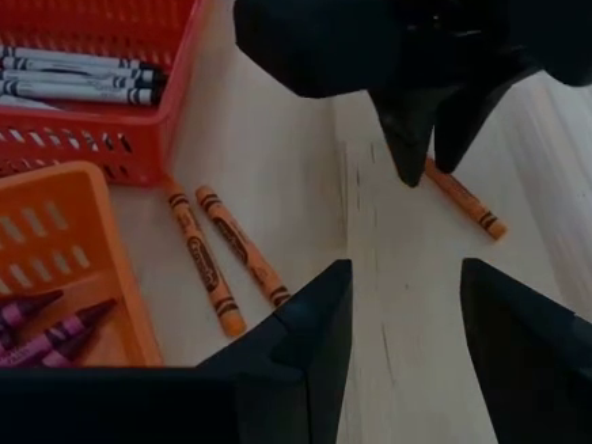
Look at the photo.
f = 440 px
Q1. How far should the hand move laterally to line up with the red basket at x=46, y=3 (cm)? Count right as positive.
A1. -18.4

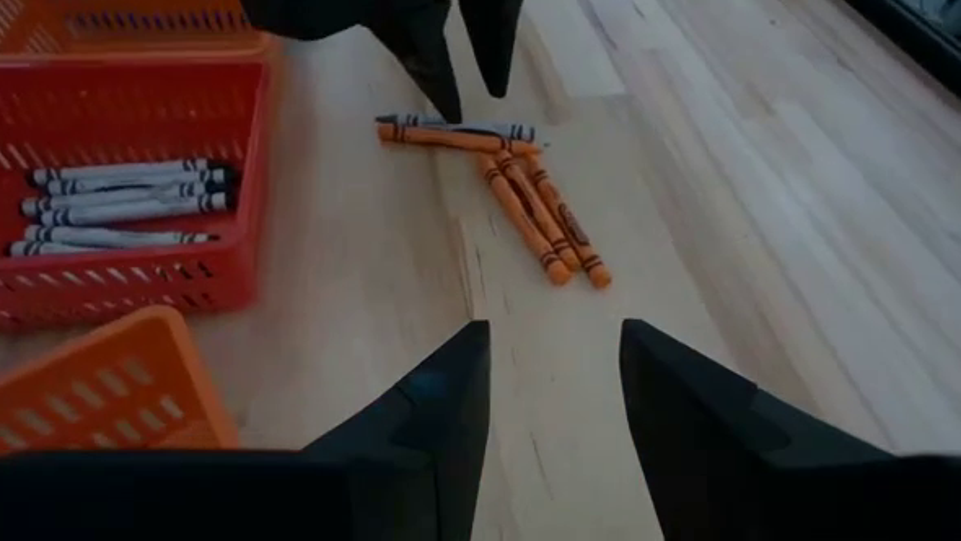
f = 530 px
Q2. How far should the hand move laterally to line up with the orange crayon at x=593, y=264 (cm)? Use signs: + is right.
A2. +3.2

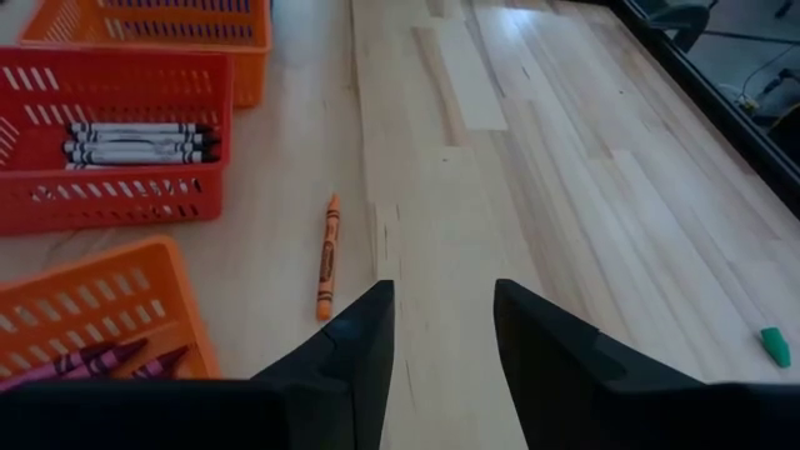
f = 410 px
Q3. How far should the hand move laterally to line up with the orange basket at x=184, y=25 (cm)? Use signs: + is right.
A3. -19.9

